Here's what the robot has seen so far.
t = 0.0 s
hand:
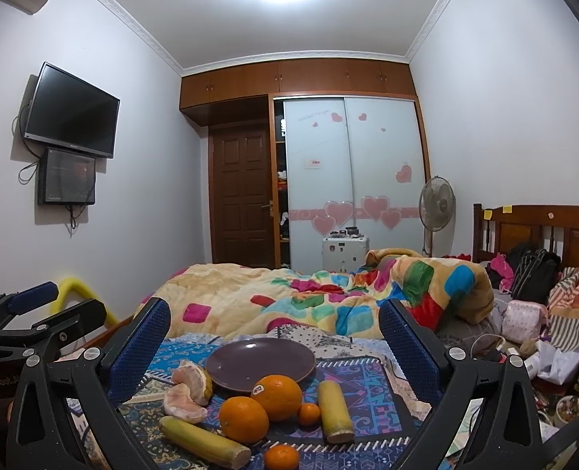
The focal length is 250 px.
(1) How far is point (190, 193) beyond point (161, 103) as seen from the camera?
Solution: about 0.72m
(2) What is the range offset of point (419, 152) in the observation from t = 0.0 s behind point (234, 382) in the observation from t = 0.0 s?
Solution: about 1.76m
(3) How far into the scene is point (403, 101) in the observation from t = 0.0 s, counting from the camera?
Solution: about 2.07m
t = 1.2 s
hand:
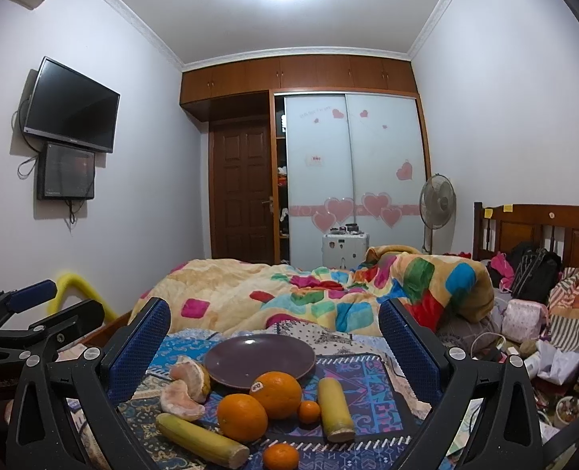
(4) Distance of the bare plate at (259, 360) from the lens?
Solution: about 0.40m
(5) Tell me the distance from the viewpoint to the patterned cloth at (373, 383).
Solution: about 0.32m
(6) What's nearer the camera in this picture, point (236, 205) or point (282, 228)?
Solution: point (282, 228)
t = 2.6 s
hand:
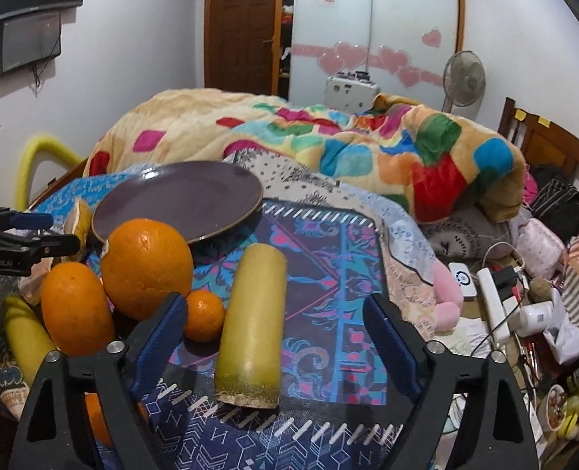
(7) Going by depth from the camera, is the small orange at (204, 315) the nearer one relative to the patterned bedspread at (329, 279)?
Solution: yes
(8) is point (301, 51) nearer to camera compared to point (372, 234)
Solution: no
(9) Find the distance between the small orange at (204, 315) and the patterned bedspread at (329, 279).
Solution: about 0.10m
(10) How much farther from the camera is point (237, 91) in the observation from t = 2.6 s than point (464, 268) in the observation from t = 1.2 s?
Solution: 1.73m
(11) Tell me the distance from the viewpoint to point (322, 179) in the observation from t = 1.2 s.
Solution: about 2.22m
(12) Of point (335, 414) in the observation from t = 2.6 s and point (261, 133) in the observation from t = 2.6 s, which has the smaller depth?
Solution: point (335, 414) in the observation from t = 2.6 s
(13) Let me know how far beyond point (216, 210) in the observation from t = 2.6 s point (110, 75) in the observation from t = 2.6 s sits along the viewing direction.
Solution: about 0.80m
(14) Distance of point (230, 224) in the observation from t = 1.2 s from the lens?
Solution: about 2.92m
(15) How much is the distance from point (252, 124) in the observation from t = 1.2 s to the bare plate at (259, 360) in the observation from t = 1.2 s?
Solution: about 2.90m
